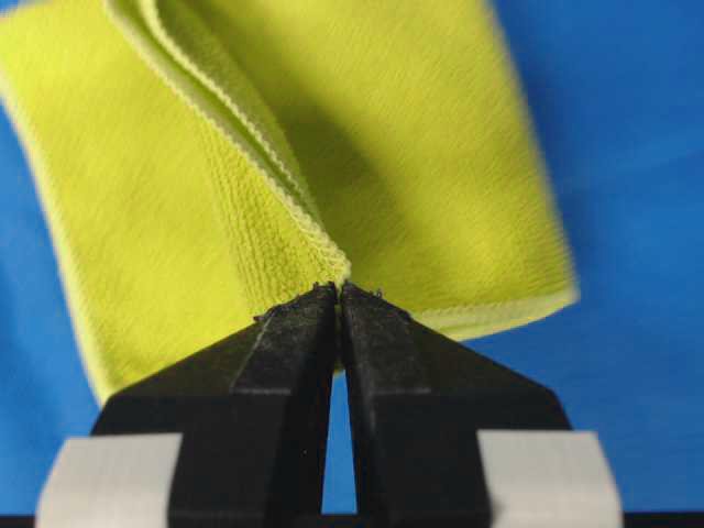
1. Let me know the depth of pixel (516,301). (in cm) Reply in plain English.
About 20.3 centimetres from the camera.
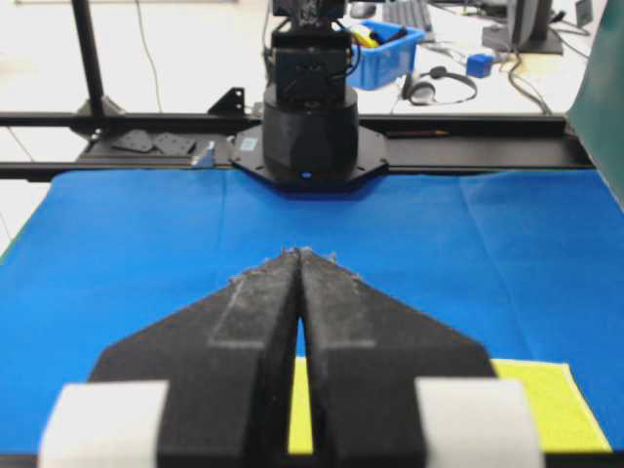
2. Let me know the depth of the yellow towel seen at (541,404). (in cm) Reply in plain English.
About 50.4 centimetres from the camera.
